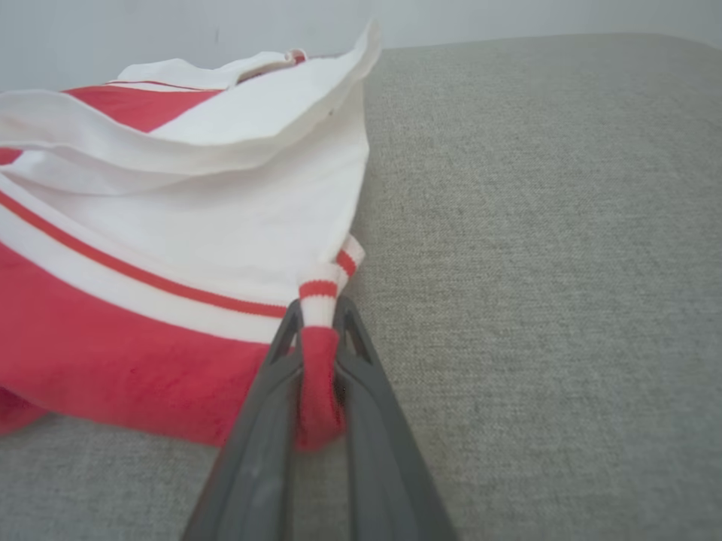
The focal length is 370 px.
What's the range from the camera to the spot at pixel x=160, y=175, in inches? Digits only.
5.4
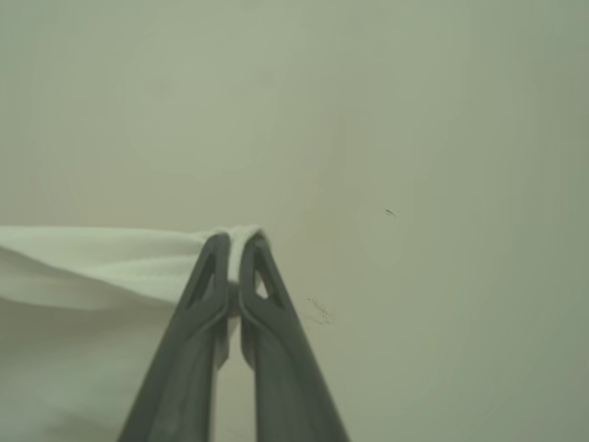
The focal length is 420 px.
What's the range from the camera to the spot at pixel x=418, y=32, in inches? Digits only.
16.4
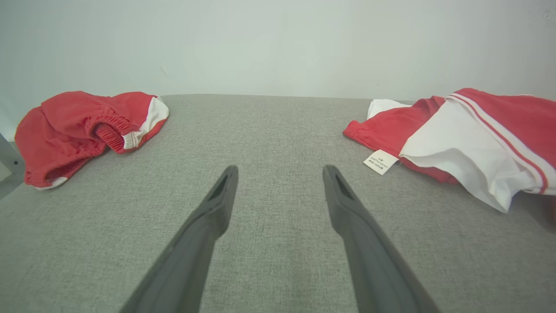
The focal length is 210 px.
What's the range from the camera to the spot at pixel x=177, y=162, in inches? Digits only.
10.0
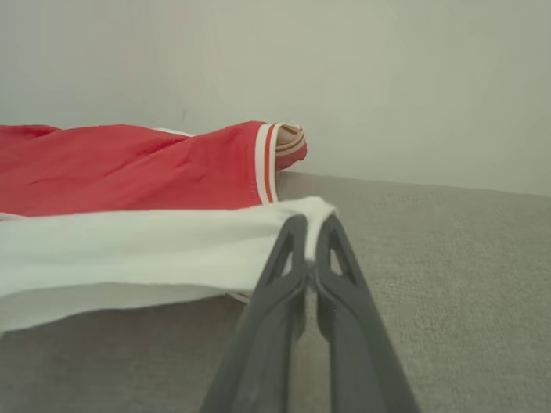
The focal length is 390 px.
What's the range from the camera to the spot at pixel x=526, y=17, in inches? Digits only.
16.1
